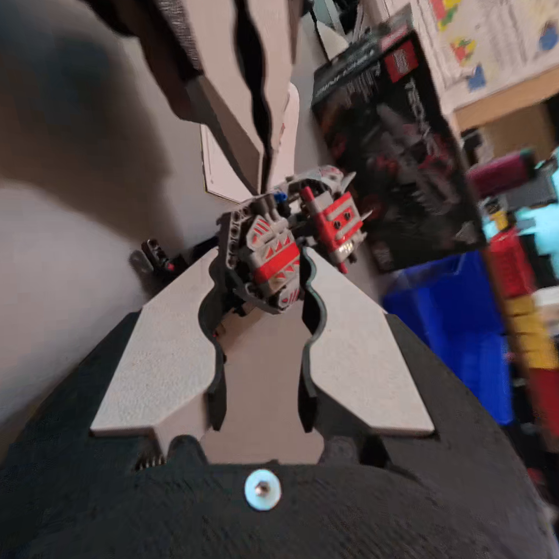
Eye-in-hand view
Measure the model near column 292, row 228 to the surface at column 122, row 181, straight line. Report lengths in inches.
About 4.2 in apart.

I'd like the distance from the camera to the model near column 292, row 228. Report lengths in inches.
I'd say 7.2 in.

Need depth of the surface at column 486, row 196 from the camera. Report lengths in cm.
Somewhere near 56.6 cm.

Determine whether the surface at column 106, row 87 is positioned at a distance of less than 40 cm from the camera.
Yep.

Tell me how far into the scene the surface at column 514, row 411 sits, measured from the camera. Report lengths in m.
1.840 m, roughly.

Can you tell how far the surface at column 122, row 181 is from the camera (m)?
Roughly 0.180 m from the viewpoint.

